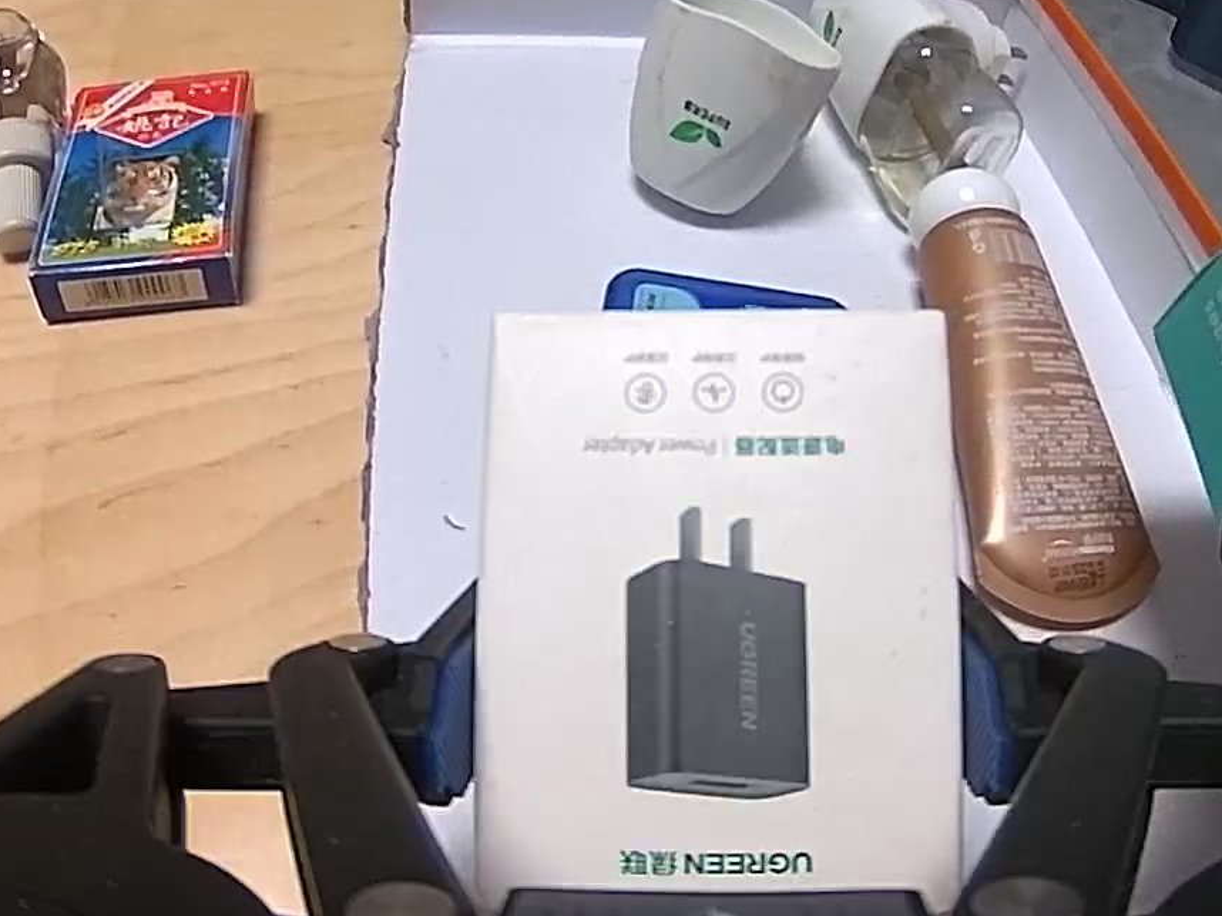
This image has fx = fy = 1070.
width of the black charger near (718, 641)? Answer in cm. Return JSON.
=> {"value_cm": 2.0}
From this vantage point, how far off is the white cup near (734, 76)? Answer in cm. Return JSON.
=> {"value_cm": 27.2}
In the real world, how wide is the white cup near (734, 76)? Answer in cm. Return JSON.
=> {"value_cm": 4.9}
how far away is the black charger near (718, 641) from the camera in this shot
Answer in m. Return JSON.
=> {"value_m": 0.118}
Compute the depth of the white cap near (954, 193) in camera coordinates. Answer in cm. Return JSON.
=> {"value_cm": 28.7}
